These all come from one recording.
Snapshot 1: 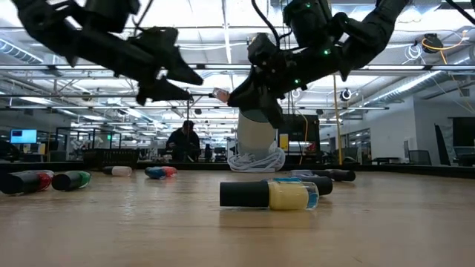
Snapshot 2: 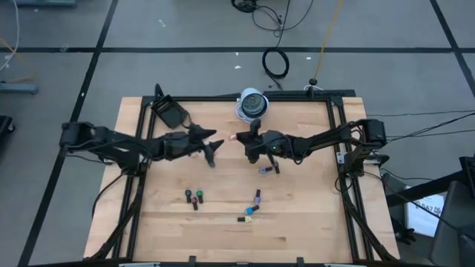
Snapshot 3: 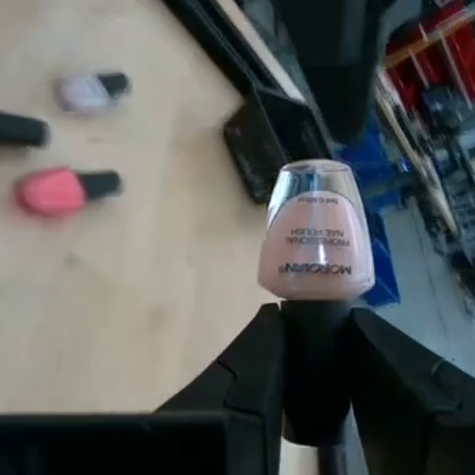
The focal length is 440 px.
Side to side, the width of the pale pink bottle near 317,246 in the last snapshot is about 0.9 inches.
